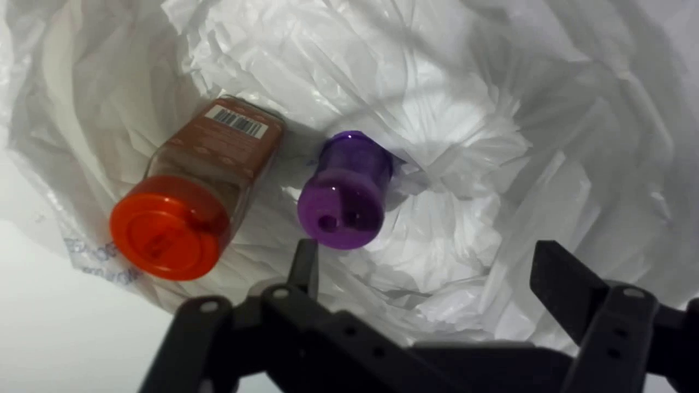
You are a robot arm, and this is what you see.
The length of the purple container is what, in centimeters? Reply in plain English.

close to 6.5 cm

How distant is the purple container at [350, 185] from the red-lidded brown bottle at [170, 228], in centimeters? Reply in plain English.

Somewhere around 8.1 cm.

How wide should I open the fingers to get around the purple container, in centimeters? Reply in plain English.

I'd say 3.9 cm.

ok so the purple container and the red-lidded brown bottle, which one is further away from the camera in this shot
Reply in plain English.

The purple container, it's more distant.

